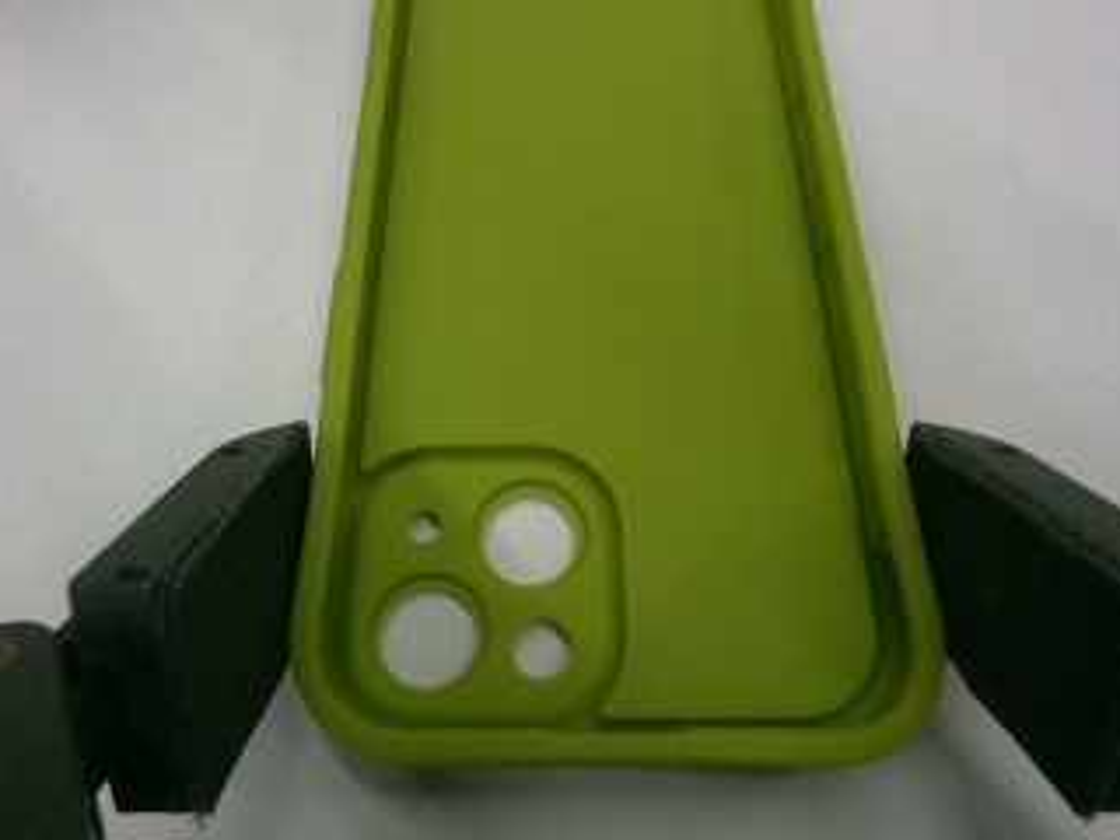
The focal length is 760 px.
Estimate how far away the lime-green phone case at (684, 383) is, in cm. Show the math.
Real size ~ 6.7 cm
Edges: (327, 383), (887, 383)
Apparent size = 887 - 327 = 560 px
Distance = focal length * real size / apparent size = 760 * 6.7 / 560 = 9.1 cm
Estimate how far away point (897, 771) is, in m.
0.09
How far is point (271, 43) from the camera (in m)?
0.14
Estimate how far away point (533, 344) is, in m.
0.10
